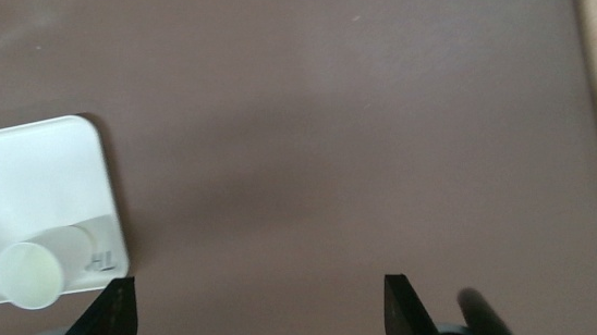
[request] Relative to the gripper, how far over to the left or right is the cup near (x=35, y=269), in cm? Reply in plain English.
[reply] About 25.4 centimetres left, I think.
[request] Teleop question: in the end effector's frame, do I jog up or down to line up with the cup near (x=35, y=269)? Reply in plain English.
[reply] The gripper should go down.
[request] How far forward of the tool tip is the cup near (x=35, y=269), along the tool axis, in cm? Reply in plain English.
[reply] Approximately 26.9 centimetres.
